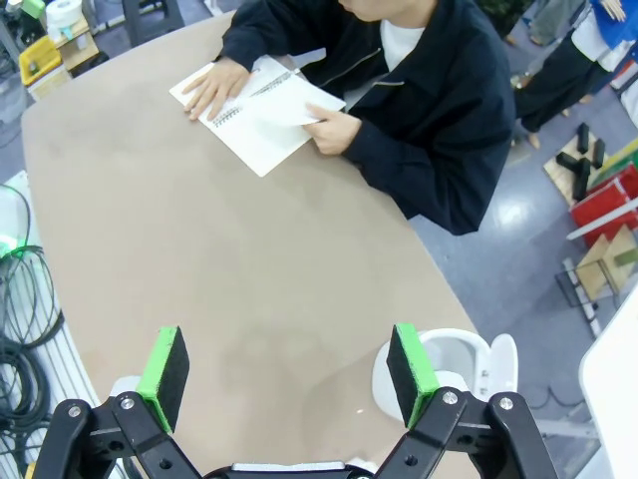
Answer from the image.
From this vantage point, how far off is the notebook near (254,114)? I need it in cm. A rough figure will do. The notebook near (254,114) sits about 64 centimeters away.
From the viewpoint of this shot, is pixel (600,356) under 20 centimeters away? nope
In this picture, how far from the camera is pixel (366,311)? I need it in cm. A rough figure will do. Roughly 56 centimeters.
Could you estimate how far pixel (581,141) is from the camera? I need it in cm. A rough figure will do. Roughly 194 centimeters.
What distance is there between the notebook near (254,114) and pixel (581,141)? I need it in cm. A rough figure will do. Roughly 235 centimeters in a straight line.
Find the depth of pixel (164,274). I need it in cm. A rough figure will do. It's 54 centimeters away.
